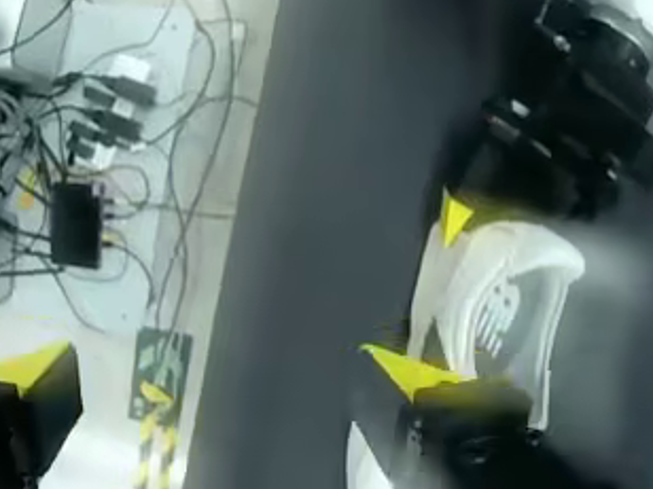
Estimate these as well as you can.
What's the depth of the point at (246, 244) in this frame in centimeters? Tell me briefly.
It's roughly 32.6 cm from the lens.
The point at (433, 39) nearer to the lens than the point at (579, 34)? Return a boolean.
false
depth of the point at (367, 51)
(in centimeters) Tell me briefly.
Depth: 32.0 cm.
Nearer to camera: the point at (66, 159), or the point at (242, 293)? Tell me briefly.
It looks like the point at (242, 293) is nearer.
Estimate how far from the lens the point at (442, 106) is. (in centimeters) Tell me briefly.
33.1 cm.
